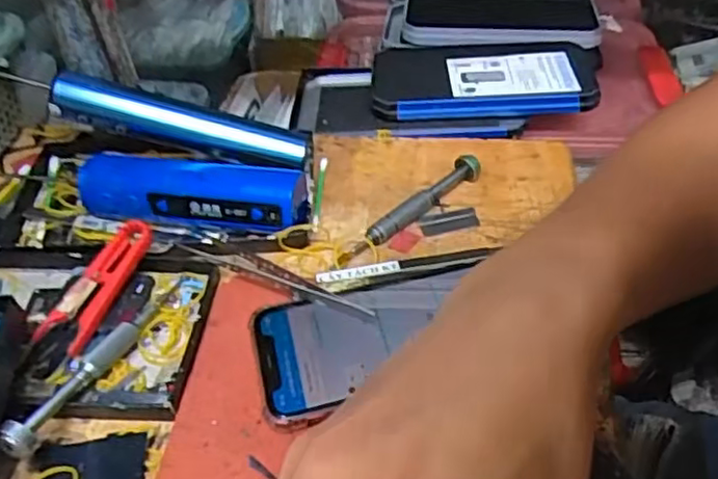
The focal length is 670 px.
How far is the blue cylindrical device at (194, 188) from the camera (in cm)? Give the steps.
Edges: (77, 184), (309, 205)
True span across the line of sight ≈ 14.4 cm
Span in the image = √((309 − 77)² + (205 − 184)²) = 233 px
Distance = focal length × true span ÷ span in the image = 670 × 14.4 ÷ 233 = 41.4 cm
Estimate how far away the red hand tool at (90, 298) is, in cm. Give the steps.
Edges: (121, 226), (31, 351)
True span across the line of sight ≈ 8.5 cm
Span in the image = √((121 − 31)² + (351 − 226)²) = 154 px
Distance = focal length × true span ÷ span in the image = 670 × 8.5 ÷ 154 = 37.0 cm
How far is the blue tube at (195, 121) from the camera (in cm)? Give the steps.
Edges: (50, 89), (308, 159)
True span across the line of sight ≈ 17.1 cm
Span in the image = √((308 − 50)² + (159 − 89)²) = 267 px
Distance = focal length × true span ÷ span in the image = 670 × 17.1 ÷ 267 = 42.9 cm
